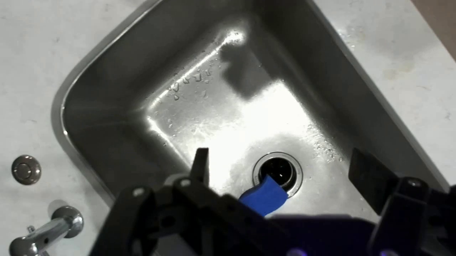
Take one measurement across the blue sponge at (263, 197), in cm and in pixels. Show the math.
Physical size ≈ 7.2 cm
Opposite edges: (253, 187), (275, 209)
Size in pixels = sqrt((275 - 253)^2 + (209 - 187)^2) = 31 px
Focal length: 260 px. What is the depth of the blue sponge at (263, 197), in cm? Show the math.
Distance = focal length * physical size / size in pixels = 260 * 7.2 / 31 = 60.4 cm
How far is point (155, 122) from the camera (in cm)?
61.6
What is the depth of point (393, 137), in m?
0.40
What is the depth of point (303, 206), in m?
0.63
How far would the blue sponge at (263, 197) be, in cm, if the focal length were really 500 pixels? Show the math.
Distance = focal length * physical size / size in pixels = 500 * 7.2 / 31 = 116.1 cm
